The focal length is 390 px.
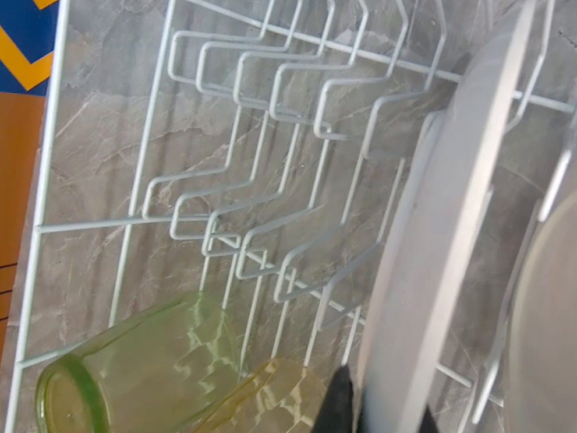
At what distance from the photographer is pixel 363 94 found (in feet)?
0.820

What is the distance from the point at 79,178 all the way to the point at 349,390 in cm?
43.2

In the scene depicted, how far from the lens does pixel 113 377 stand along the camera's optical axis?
25.7cm

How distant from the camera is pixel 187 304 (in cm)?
31.4

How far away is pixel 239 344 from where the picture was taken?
0.319 metres

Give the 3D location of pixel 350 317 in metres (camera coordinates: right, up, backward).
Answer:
(0.045, -0.065, -0.280)

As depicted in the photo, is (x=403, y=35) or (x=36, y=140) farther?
(x=36, y=140)

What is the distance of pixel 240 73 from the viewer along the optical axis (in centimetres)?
30.6

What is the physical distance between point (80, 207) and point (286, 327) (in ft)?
0.873

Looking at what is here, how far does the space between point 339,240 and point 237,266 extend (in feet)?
0.311

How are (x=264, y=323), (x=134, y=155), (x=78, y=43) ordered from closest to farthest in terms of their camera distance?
(x=264, y=323)
(x=134, y=155)
(x=78, y=43)

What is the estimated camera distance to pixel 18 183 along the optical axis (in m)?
0.531

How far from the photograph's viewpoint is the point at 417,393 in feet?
0.216

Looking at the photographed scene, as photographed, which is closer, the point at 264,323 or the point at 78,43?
the point at 264,323

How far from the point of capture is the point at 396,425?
0.223 feet

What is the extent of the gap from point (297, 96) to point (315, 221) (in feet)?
0.279

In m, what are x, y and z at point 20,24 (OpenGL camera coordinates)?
(-0.267, 0.188, -0.452)

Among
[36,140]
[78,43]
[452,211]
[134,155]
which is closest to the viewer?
[452,211]

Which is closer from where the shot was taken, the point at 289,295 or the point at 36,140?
the point at 289,295

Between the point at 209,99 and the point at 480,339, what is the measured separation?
0.262 meters

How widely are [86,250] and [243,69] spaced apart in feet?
0.853

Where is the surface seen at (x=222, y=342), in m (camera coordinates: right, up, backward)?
(-0.042, -0.080, -0.303)

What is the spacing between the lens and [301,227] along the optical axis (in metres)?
0.294
